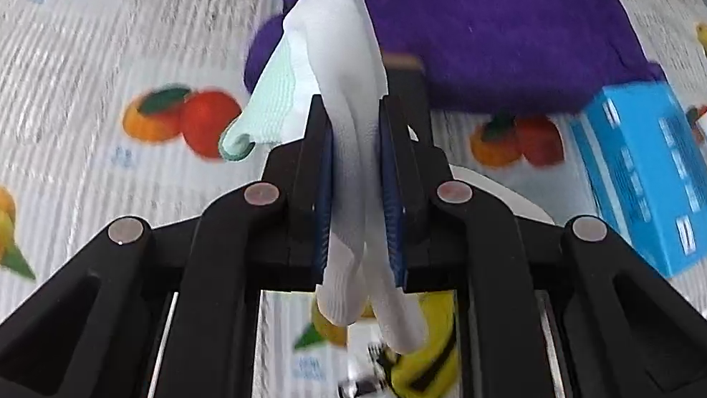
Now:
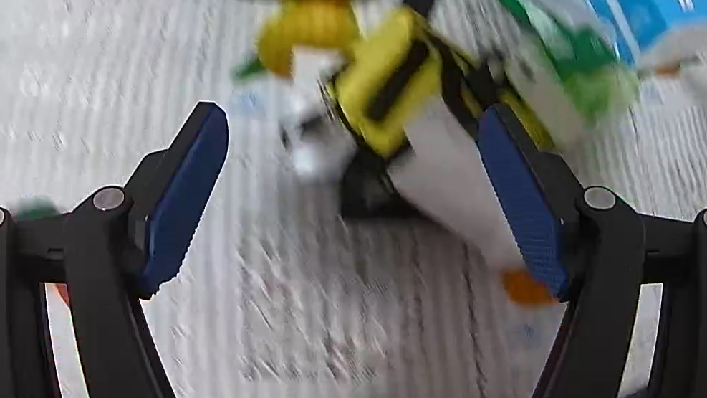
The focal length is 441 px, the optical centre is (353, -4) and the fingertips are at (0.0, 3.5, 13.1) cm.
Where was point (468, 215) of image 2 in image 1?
out of view
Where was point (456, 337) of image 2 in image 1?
out of view
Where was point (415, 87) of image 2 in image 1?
[448, 365]
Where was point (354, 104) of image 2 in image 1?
[402, 380]
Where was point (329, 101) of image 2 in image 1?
[381, 373]
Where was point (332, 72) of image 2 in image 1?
[385, 358]
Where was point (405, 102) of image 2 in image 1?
[441, 376]
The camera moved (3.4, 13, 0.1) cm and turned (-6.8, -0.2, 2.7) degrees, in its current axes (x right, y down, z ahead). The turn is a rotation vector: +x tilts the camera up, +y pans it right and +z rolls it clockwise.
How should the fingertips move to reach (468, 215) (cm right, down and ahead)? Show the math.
Same point in image 1: out of view, so can't triangulate
Estimated depth ~ 15.2 cm
Right of the camera ~ 4.5 cm
Down from the camera ~ 8.5 cm
From the fingertips = (right, down, depth) - fingertips = (4.5, 8.5, 15.2) - (0.0, 3.5, 13.1) = (4.5, 5.0, 2.1) cm
Between the fingers? no
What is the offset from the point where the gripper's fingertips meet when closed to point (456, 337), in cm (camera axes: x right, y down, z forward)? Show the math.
Same point in image 1: out of view, so can't triangulate
Estimated depth ~ 14.4 cm
Right of the camera ~ 4.4 cm
Down from the camera ~ 14.6 cm
From the fingertips = (right, down, depth) - fingertips = (4.4, 14.6, 14.4) - (0.0, 3.5, 13.1) = (4.4, 11.1, 1.3) cm
Between the fingers? no
